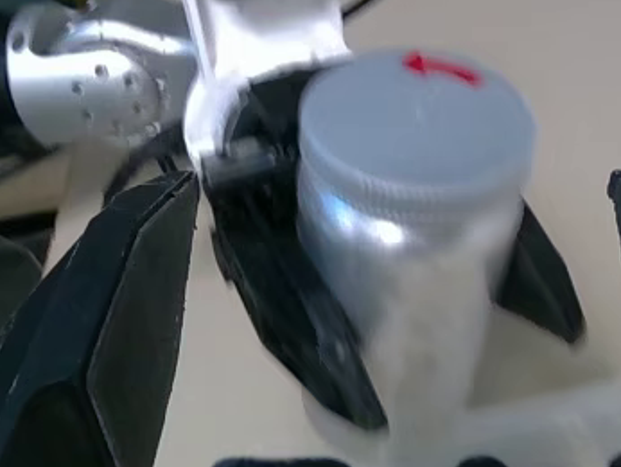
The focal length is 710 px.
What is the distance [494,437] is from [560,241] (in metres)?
0.123

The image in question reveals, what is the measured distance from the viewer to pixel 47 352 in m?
0.081

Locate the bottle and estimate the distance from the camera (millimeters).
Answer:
(411,212), 145 millimeters

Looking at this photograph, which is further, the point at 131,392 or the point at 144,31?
the point at 144,31

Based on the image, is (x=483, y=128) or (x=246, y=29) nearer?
(x=483, y=128)

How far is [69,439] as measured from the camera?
80 millimetres

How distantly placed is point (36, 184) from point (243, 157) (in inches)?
59.17

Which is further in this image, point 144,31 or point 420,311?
point 144,31

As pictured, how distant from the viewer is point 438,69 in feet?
0.555

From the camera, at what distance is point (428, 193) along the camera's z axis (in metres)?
0.142

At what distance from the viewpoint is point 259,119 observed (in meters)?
0.215

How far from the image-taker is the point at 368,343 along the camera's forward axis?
0.184m

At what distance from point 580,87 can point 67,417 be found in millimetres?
433

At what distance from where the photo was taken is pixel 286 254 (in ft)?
0.623

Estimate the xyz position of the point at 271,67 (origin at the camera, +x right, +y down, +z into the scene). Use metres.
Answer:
(-0.013, -0.056, 0.235)

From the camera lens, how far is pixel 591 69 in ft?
1.507

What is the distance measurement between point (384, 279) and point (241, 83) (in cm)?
10.0

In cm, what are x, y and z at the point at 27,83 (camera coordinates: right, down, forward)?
(-11.1, -5.9, 27.9)
